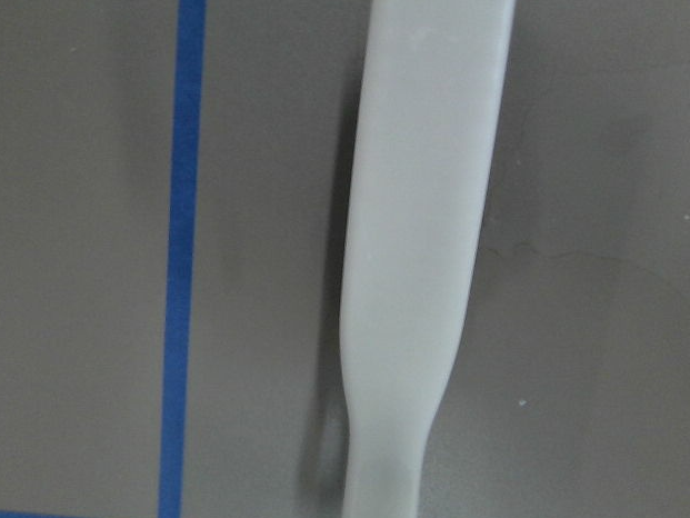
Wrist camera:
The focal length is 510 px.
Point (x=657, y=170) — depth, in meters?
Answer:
0.199
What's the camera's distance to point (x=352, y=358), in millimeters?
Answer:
161
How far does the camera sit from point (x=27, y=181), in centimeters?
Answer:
19.8
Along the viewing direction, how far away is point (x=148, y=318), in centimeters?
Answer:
21.0
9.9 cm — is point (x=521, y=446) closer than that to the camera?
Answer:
no
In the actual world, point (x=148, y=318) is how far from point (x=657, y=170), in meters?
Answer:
0.210
